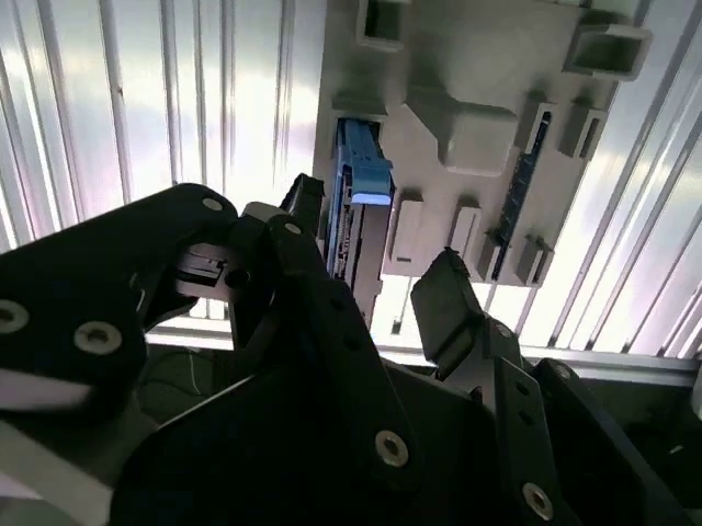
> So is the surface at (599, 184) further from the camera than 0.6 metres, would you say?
No
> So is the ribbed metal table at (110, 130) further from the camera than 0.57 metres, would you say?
No
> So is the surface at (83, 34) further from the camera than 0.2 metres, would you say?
Yes
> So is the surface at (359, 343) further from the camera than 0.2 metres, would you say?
No
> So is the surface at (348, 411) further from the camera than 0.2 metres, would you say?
No
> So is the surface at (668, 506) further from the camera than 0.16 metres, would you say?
No
